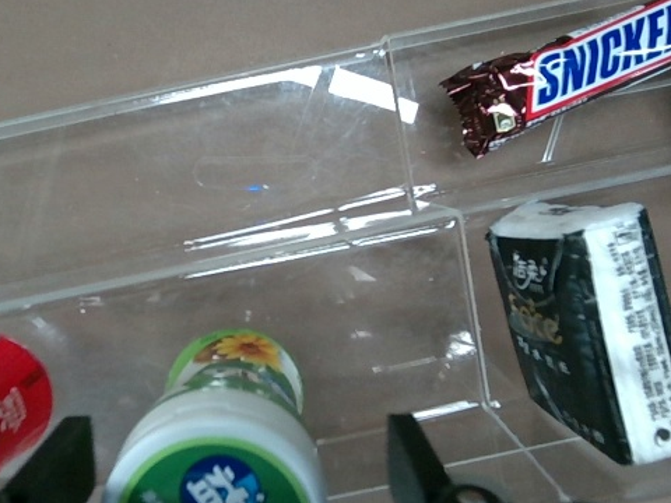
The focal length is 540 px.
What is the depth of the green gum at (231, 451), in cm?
12.8
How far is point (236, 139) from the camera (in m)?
0.281
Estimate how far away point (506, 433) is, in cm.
29.0
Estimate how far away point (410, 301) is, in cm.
28.6
